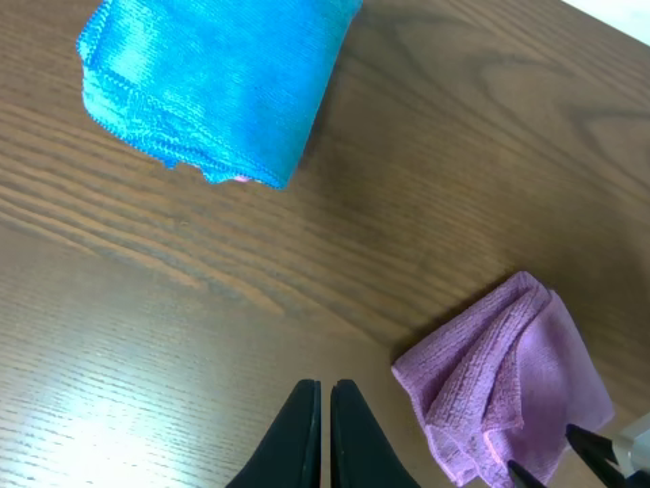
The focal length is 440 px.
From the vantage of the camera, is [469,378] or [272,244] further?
[272,244]

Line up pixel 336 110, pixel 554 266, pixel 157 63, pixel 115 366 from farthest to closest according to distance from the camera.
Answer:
pixel 554 266
pixel 336 110
pixel 115 366
pixel 157 63

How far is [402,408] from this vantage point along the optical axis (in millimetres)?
346

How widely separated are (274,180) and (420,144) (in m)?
0.155

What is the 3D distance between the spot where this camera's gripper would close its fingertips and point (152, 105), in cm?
19.5

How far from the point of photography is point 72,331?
11.74 inches

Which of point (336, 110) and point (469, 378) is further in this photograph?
point (336, 110)

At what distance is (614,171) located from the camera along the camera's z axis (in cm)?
41.0

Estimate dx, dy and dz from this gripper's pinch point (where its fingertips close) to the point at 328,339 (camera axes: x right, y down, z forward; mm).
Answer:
(4, 39, 242)

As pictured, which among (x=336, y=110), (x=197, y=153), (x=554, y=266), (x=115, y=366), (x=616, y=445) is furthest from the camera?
(x=554, y=266)

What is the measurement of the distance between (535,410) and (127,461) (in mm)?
289

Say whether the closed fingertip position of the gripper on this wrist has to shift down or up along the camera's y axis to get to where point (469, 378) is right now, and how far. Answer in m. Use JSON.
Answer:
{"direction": "down", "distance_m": 0.060}

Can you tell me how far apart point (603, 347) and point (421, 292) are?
0.601 ft

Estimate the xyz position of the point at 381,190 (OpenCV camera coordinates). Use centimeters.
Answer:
(4.5, -4.3, 35.6)

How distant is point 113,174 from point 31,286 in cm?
9.3

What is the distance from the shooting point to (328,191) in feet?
1.136

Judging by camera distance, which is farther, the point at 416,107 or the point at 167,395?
the point at 416,107

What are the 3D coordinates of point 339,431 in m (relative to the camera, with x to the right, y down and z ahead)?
(0.002, 0.030, 0.069)

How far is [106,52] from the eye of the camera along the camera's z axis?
8.84 inches

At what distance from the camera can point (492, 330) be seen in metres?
0.321

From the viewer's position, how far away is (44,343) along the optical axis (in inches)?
11.57

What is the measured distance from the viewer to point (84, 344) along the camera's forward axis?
299 millimetres

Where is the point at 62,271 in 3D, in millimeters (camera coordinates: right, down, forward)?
(-180, 19, 300)

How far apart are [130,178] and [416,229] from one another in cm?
22.2

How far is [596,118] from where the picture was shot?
41.1cm

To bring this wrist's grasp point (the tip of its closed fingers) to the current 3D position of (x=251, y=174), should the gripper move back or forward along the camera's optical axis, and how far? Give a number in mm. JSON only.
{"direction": "forward", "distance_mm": 168}

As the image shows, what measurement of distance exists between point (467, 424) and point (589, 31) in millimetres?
380
